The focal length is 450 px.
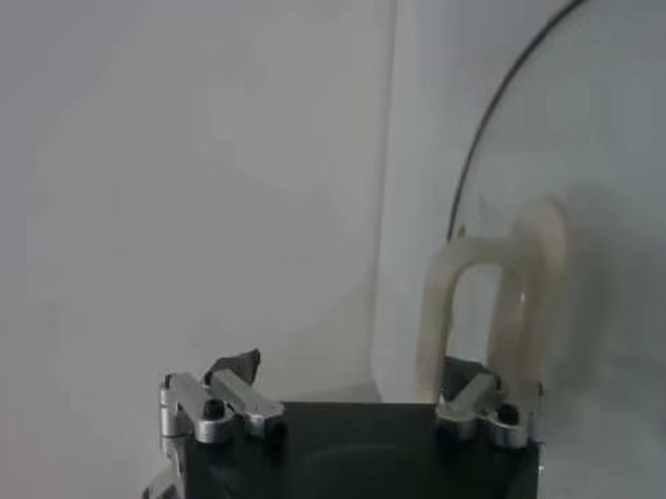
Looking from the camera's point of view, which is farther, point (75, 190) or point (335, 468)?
point (75, 190)

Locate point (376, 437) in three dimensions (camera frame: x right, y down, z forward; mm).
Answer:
(14, 62, 147)

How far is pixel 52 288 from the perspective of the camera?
20.23 inches

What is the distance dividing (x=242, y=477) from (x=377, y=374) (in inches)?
16.81

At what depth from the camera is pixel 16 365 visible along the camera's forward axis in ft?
1.751

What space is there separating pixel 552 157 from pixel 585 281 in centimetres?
5.8

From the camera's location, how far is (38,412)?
0.554m

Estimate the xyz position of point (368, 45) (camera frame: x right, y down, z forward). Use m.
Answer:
(0.038, -0.221, 0.482)

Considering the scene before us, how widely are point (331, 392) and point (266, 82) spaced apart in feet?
1.309

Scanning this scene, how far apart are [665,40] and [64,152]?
1.695 ft

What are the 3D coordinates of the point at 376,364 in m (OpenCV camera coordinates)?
(0.052, 0.138, 0.537)

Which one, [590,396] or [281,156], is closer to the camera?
[590,396]

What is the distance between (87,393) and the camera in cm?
55.7

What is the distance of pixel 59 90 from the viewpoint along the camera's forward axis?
0.457m

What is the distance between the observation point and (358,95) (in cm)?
49.7

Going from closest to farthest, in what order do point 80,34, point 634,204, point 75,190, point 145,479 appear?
point 634,204 → point 80,34 → point 75,190 → point 145,479

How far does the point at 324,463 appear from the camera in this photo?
0.132 m

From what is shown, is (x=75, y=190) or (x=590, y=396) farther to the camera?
(x=75, y=190)

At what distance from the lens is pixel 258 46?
0.471 metres

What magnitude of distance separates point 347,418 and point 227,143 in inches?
15.75

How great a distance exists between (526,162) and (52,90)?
1.531ft

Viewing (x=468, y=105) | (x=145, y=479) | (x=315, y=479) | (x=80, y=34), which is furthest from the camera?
(x=145, y=479)

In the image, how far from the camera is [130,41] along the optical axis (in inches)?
17.86
